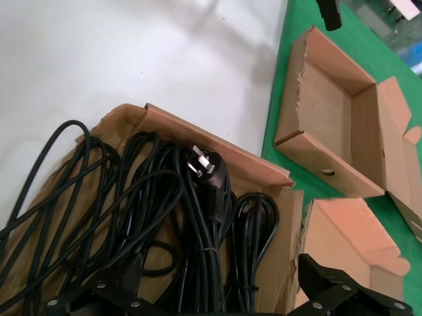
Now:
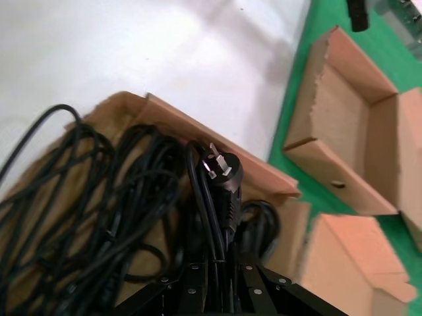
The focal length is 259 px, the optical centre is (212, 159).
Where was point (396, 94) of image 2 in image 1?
[374, 84]
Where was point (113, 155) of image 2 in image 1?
[120, 162]
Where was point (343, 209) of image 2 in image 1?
[336, 195]
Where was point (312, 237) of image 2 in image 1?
[308, 222]
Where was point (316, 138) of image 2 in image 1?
[303, 131]
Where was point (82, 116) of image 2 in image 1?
[89, 129]
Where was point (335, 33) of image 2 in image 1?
[312, 33]
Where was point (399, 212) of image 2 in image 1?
[386, 192]
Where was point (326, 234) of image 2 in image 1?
[320, 218]
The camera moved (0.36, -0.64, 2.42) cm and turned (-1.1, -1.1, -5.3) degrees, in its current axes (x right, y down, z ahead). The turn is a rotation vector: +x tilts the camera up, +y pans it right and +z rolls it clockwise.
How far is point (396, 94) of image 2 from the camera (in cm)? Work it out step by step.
Match in image 1: (374, 84)
Lens distortion: small
With the camera's turn undone = (374, 84) rotated by (1.1, 1.1, 5.3) degrees = (388, 93)
Shift in x = 388 - 396 = -8 px, too small to triangulate
Depth ≈ 46.2 cm
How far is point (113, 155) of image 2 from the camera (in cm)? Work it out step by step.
Match in image 1: (120, 162)
Lens distortion: small
With the camera's turn undone = (120, 162) rotated by (1.1, 1.1, 5.3) degrees = (126, 149)
Shift in x = 126 - 113 = 13 px
Pixels from centre = 126 - 212 = -86 px
Depth = (focal length · move right - pixels from centre · move ahead) / shift = (259 · 0.36 - (-86) · 2.42) / 13 = (93.24 - (-208.12)) / 13 = 301.36 / 13 = 23.2 cm
